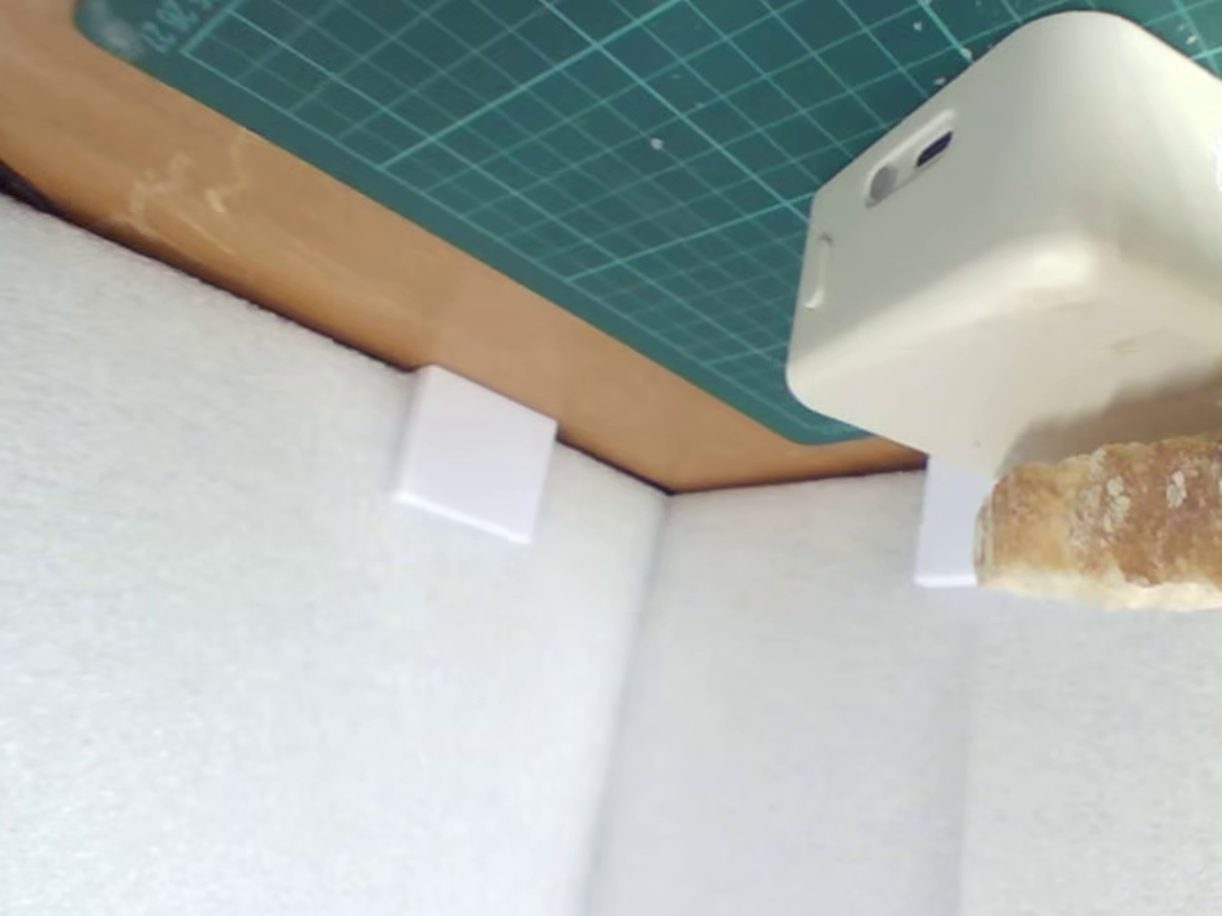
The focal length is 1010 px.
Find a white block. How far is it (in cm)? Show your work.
Position in the image: (476, 442)
Edge pixels: (405, 429), (544, 478)
Size in pixels = √((544 - 405)² + (478 - 429)²) = 147 px
True size ≈ 7.6 cm
Distance from the camera = focal length × true size / size in pixels = 1010 × 7.6 / 147 = 52.2 cm
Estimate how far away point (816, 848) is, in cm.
46.2
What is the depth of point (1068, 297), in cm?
20.9
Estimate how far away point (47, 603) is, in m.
0.370
